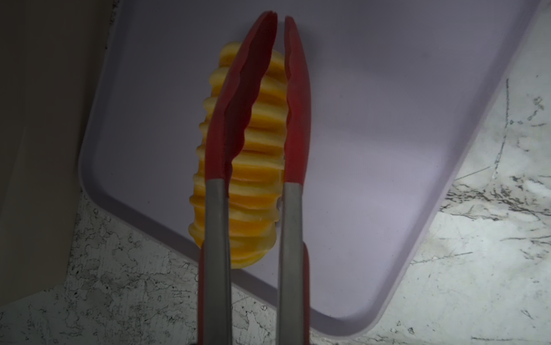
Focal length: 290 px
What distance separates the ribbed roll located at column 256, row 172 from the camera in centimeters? 18.0 cm
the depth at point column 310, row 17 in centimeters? 21.6 cm
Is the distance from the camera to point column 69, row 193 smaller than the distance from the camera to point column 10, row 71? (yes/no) no
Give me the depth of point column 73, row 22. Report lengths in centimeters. 21.4 cm
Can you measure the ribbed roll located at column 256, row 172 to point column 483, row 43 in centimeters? 16.2 cm
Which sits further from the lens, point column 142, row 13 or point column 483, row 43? point column 142, row 13
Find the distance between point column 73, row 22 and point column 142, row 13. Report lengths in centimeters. 5.1 cm
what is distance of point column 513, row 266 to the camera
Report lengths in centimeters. 20.1 cm
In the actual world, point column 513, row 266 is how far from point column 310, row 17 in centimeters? 20.9 cm
